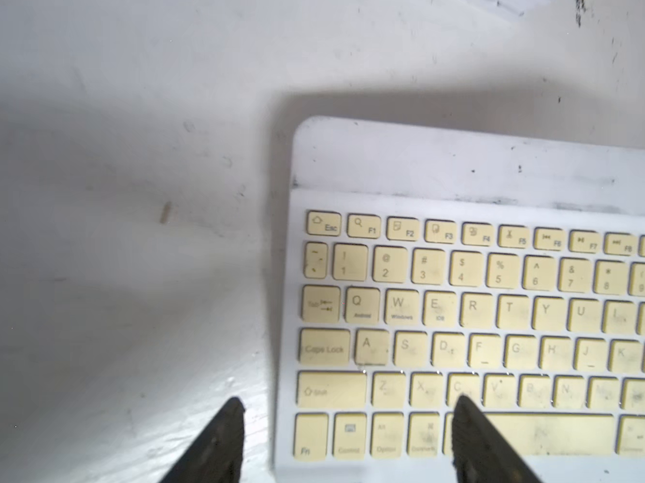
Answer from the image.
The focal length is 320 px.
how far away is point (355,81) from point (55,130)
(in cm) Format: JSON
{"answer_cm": 12.5}

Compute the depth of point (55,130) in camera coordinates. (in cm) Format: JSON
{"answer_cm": 10.9}

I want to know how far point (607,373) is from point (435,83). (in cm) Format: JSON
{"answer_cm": 16.8}

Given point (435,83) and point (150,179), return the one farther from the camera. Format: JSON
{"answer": "point (435,83)"}

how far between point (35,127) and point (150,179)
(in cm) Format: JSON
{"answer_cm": 3.4}

